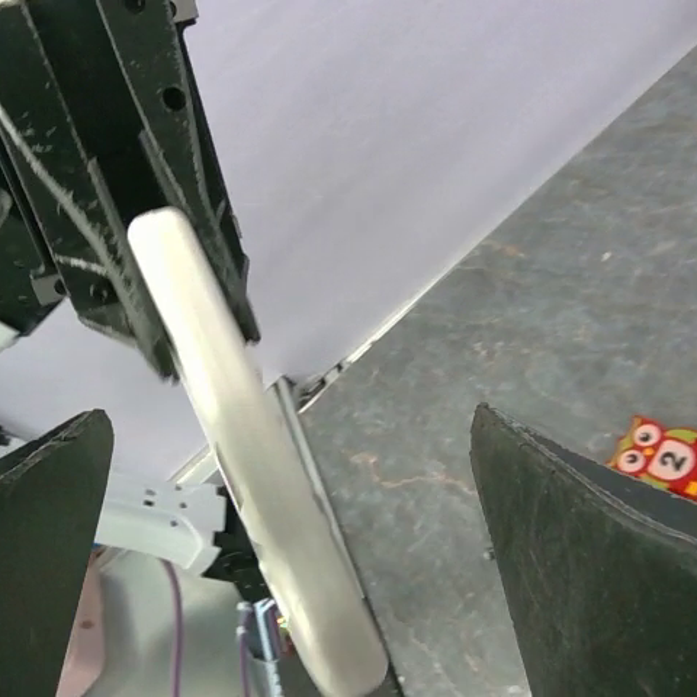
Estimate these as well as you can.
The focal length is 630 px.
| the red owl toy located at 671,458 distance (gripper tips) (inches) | 16.0 |
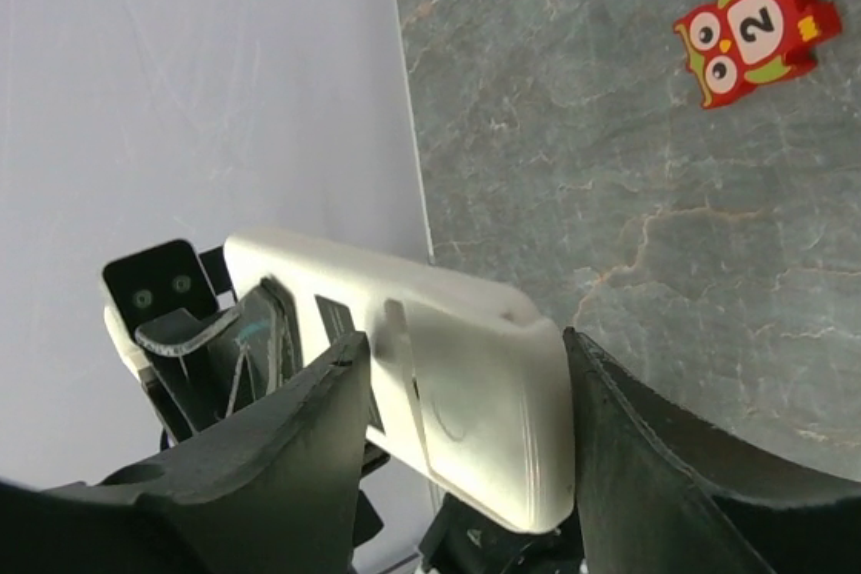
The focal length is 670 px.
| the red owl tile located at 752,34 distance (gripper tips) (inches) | 9.5 |
